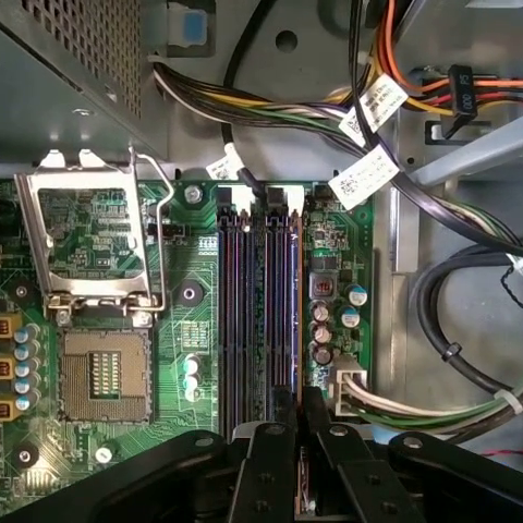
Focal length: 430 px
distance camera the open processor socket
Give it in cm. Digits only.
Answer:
19.1
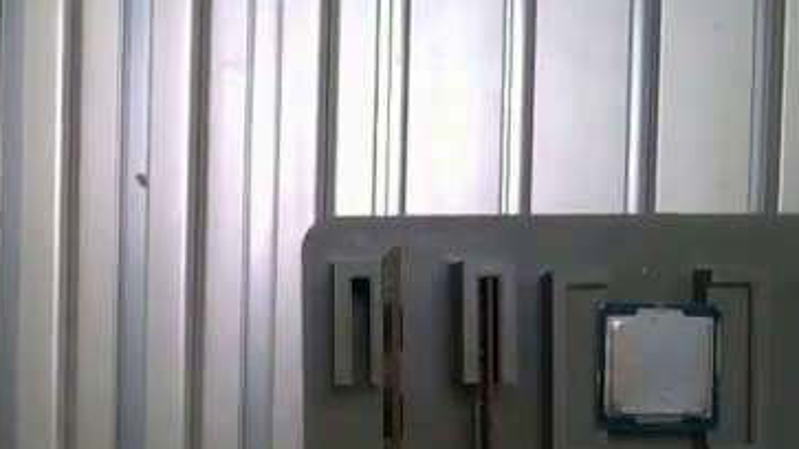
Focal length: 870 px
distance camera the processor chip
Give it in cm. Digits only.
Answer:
25.2
